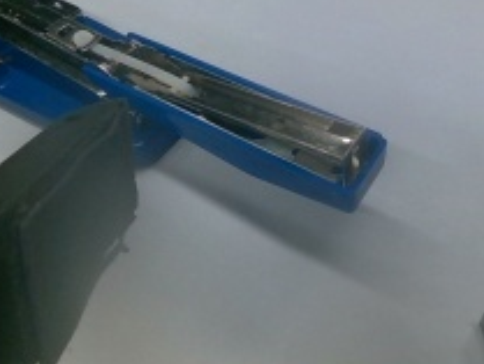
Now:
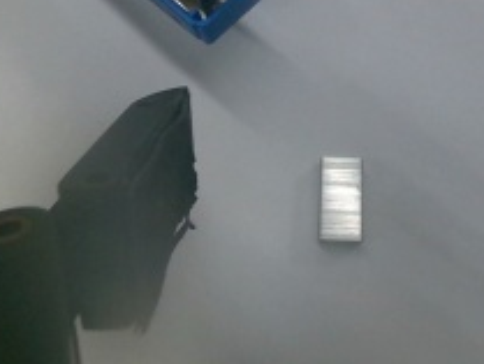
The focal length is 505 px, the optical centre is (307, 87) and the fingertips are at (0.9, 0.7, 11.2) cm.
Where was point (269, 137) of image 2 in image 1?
[419, 306]
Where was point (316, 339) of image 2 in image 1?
out of view
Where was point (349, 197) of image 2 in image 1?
out of view
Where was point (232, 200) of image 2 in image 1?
out of view
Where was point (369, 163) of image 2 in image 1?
out of view
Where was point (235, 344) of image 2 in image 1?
out of view
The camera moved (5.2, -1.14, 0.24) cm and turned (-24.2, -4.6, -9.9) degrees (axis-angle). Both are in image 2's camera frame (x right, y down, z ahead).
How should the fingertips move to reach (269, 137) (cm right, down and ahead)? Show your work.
Match in image 1: (419, 306)
Lens distortion: small
With the camera's turn undone = (419, 306) rotated by (24.2, 4.6, 9.9) degrees = (431, 101)
Shift in x = 431 - 269 = 162 px
Pixels from centre = 431 - 307 = 124 px
Depth = (focal length · move right - pixels from centre · move ahead) / shift = (505 · 5.2 - 124 · 0.24) / 162 = (2626 - 29.76) / 162 = 2596.24 / 162 = 16.0 cm
Right of the camera = (x - centre x) · depth / focal length = (269 - 307) · 16.0 / 505 = -1.2 cm
Down from the camera = (y - centre y) · depth / focal length = (137 - 87) · 16.0 / 505 = 1.6 cm
Offset = (right, down, depth) - fingertips = (-1.2, 1.6, 16.0) - (0.9, 0.7, 11.2) = (-2.1, 0.9, 4.8) cm
Would closing now pinch that exact spot? no
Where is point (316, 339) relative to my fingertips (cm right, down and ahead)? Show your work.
Match in image 1: out of view, so can't triangulate
Depth ≈ 13.9 cm
Right of the camera = (x - centre x) · depth / focal length = (316 - 307) · 13.9 / 505 = 0.2 cm
Down from the camera = (y - centre y) · depth / focal length = (339 - 87) · 13.9 / 505 = 6.9 cm
Offset = (right, down, depth) - fingertips = (0.2, 6.9, 13.9) - (0.9, 0.7, 11.2) = (-0.7, 6.2, 2.7) cm
Would closing now pinch that exact spot? no
